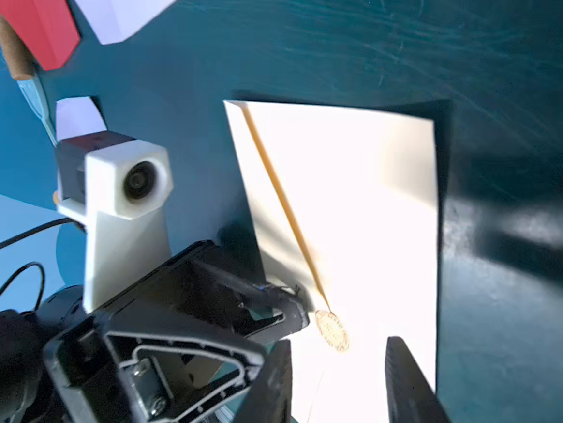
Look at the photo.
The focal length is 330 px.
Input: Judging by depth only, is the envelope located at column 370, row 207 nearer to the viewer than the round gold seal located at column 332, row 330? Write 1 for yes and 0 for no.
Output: 1
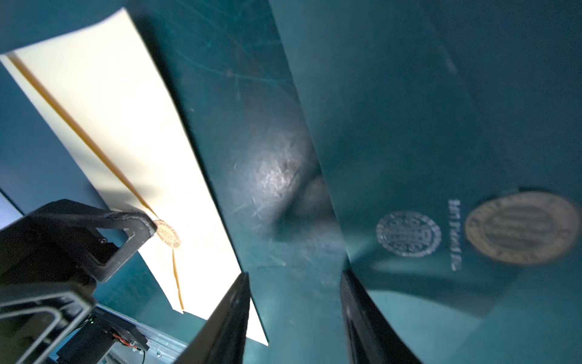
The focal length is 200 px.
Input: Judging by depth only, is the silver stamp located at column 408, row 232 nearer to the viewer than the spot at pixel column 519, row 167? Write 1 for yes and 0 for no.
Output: 0
